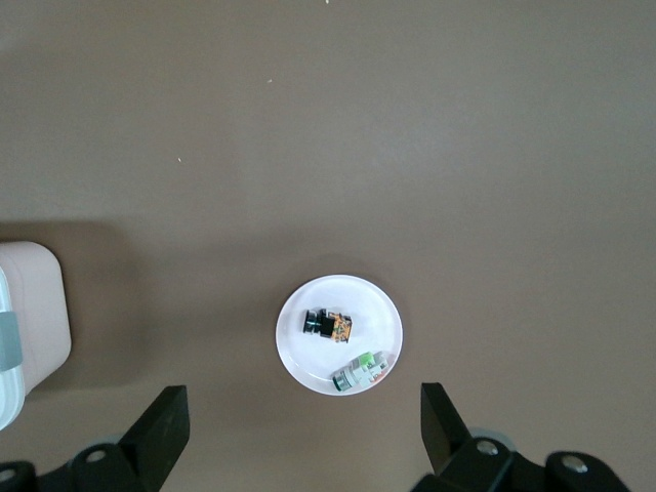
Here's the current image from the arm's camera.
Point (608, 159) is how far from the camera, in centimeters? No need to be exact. 56
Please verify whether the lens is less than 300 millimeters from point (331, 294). No.
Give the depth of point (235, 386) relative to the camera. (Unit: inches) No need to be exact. 24
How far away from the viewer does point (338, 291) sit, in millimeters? 581
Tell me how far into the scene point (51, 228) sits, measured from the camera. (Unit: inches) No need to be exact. 22
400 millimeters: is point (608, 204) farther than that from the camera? Yes.
